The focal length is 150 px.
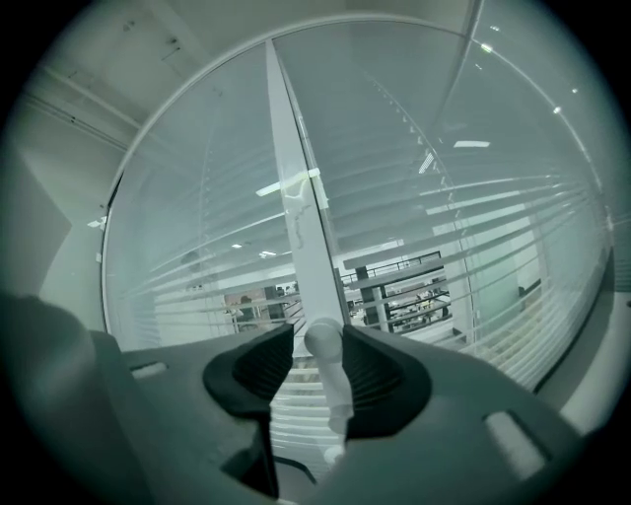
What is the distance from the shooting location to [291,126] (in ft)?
0.562

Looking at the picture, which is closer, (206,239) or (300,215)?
(300,215)

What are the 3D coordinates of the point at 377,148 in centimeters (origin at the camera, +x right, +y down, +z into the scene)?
(7.3, -12.3, 15.0)

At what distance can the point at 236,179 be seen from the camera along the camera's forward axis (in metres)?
0.200

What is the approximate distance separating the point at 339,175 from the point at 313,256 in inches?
3.87

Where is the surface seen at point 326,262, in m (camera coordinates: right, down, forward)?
(0.010, 0.011, 0.135)

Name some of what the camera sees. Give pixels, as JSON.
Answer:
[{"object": "white tilt wand", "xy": [333, 390]}]

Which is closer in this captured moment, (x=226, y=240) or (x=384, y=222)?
(x=384, y=222)

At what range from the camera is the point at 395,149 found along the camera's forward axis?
0.145 metres

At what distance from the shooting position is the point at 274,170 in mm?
187

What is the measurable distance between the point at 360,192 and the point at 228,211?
0.185 m

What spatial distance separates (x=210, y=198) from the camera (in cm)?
21.3

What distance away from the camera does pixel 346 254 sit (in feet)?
0.490

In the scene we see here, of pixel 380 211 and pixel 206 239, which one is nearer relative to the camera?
pixel 380 211

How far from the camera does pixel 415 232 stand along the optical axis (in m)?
0.138

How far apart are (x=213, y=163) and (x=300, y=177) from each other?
0.210 m

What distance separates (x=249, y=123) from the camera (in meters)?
0.213

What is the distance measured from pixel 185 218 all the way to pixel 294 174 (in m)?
0.236
